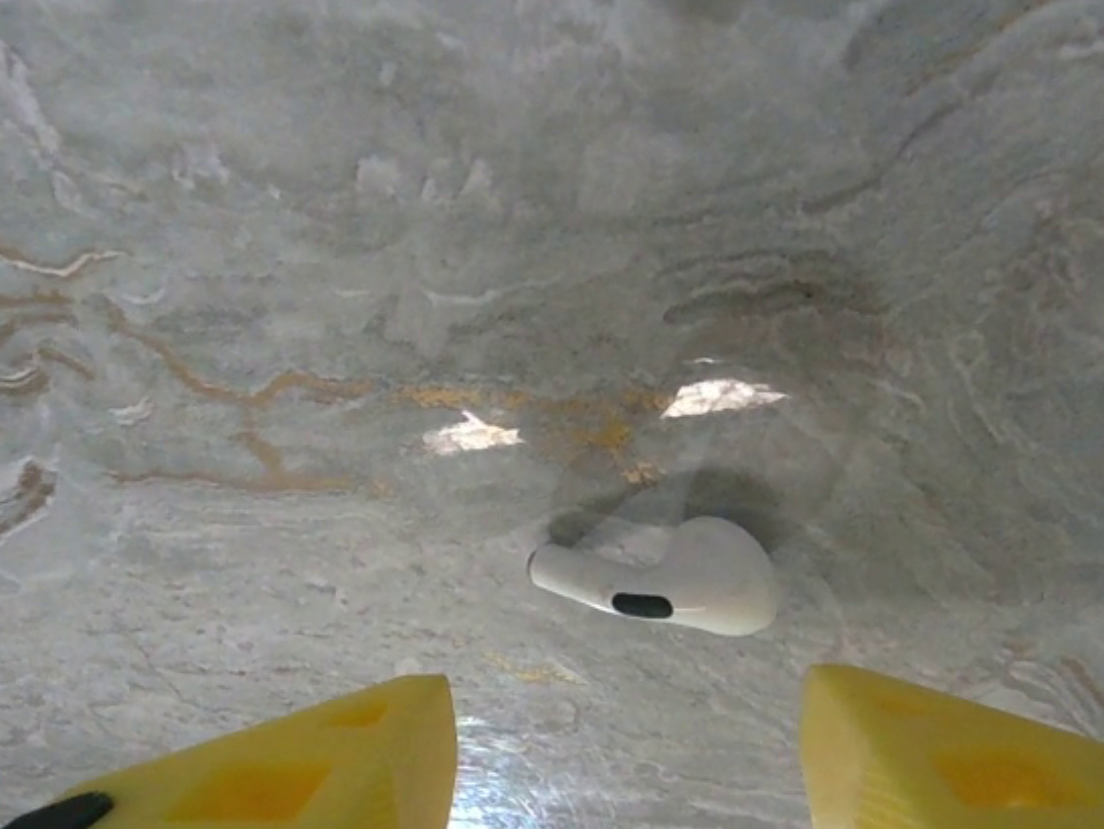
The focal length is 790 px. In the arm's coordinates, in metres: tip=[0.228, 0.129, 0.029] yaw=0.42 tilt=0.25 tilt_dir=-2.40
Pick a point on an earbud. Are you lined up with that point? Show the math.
Earbud: pixel (712, 581)
Spot straight below the gripper: (660, 592)
Offset right in the image ≈ 0.008 m
Offset up in the image ≈ 0.014 m
Image right, in the arm's axes = (cos(yaw), sin(yaw)) = (cos(0.42), sin(0.42)) = (0.913, 0.408)
Image up, in the arm's axes = (-sin(yaw), cos(yaw)) = (-0.408, 0.913)
Move = offset right * image right + offset up * image up = 0.008 * (0.913, 0.408) + 0.014 * (-0.408, 0.913) = (0.002, 0.016) m
Target = tip + move = (0.228, 0.129) + (0.002, 0.016) = (0.230, 0.145) m
Length of the move = sqrt(0.002^2 + 0.016^2) = 0.016 m
Lined up (within 0.02 m)? 0.016 < 0.02, so yes
